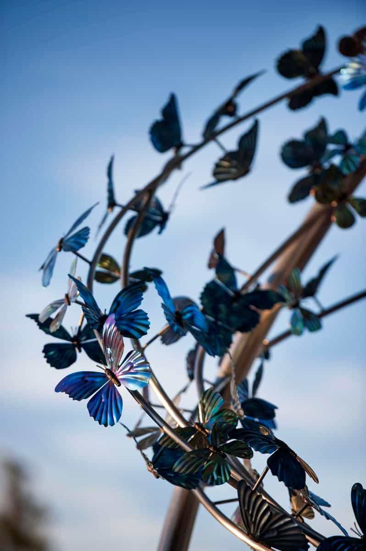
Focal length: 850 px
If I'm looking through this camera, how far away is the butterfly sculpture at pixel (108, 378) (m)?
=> The butterfly sculpture at pixel (108, 378) sits about 1.084 metres away.
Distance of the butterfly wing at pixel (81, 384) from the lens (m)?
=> 1.074 metres from the camera.
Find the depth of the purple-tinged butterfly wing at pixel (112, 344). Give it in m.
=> The purple-tinged butterfly wing at pixel (112, 344) sits about 1.078 metres away.
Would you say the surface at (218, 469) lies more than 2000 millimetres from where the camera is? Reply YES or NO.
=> NO
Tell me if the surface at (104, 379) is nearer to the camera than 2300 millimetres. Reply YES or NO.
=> YES
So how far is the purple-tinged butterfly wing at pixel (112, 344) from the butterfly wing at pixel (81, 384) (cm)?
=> About 6.3 centimetres apart.
